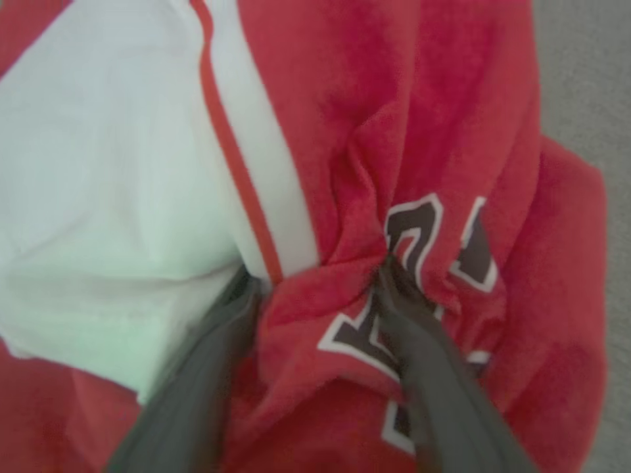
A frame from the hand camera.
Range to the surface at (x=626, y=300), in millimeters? 105 millimeters or so.
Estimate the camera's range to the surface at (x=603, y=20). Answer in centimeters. About 13.0 centimeters from the camera.
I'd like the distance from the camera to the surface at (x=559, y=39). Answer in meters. 0.125 meters, roughly.
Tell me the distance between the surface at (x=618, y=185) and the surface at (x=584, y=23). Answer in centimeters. They're about 7.1 centimeters apart.
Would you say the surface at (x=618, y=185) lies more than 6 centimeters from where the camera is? yes
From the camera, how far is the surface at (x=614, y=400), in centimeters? Maybe 9.9 centimeters.
